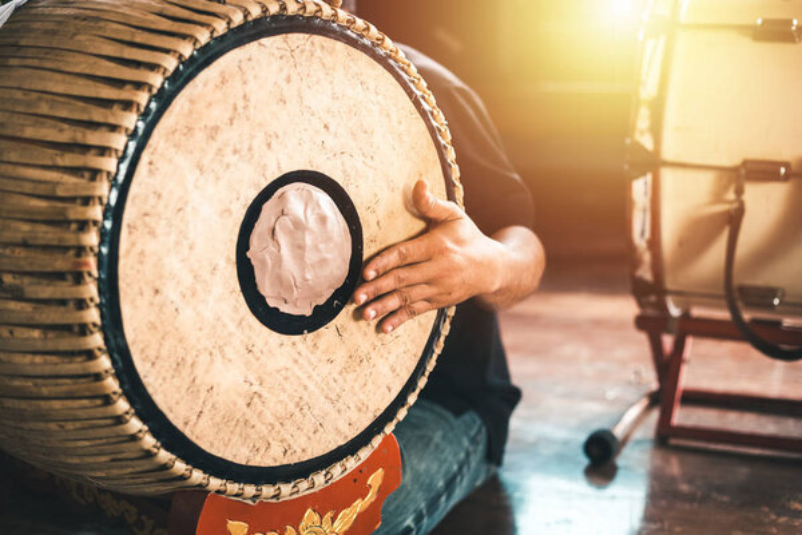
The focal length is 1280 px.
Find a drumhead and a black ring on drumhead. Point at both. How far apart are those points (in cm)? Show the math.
Drumhead: pixel (199, 226), depth ~ 123.9 cm
Black ring on drumhead: pixel (114, 241), depth ~ 117.5 cm
Offset across the image ~ 7.0 cm
Depth offset = 123.9 - 117.5 = 6.4 cm
Total distance = sqrt(offset across the image**2 + depth offset**2) = sqrt(7.0**2 + 6.4**2) = 9.5 cm
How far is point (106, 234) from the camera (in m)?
1.169
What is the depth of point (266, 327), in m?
1.307
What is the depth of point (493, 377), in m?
1.850
